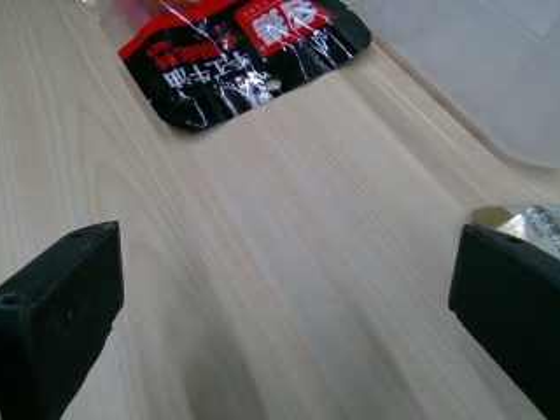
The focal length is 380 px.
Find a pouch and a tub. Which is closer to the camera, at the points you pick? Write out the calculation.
Pouch: at (245, 53), depth: about 19.0 cm
Tub: at (524, 79), depth: about 13.0 cm
Comparison: 13.0 < 19.0
Closer to the camera: tub
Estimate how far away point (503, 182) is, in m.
0.153
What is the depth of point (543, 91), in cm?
12.6
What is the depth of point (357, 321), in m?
0.127
